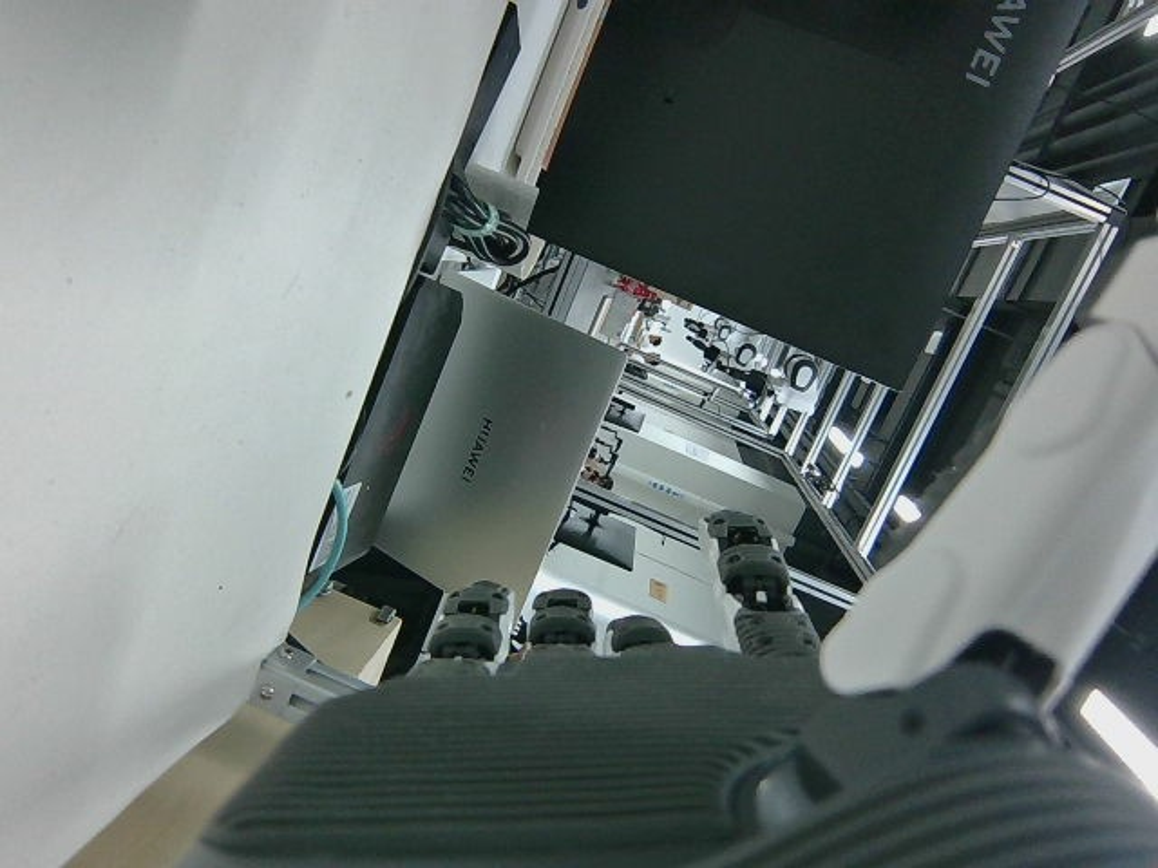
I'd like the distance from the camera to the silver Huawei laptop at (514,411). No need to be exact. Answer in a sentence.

I'd say 83 cm.

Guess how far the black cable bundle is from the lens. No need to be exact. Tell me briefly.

Approximately 62 cm.

